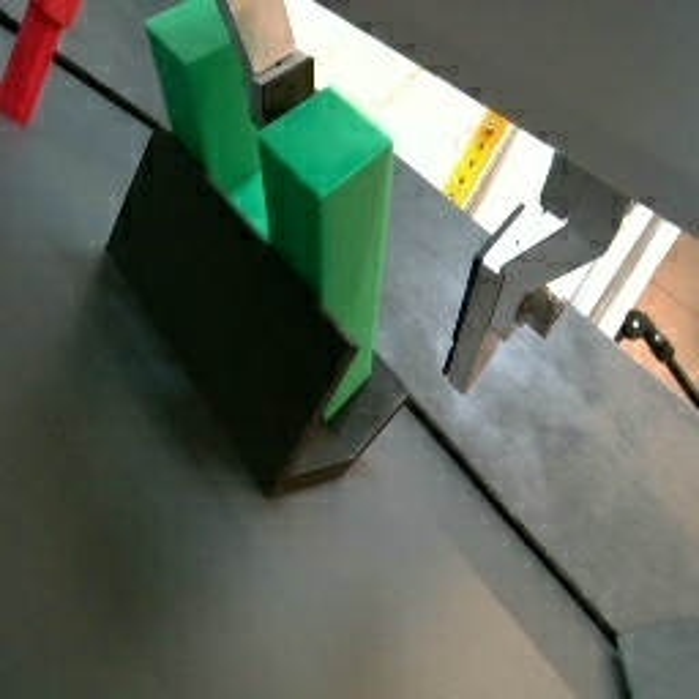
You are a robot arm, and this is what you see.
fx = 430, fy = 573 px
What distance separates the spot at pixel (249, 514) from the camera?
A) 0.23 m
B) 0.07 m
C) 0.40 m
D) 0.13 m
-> D) 0.13 m
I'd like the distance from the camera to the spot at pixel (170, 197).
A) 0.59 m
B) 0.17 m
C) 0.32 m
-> B) 0.17 m
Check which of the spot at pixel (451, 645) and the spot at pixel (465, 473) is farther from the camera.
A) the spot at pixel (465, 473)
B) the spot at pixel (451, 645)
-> A) the spot at pixel (465, 473)
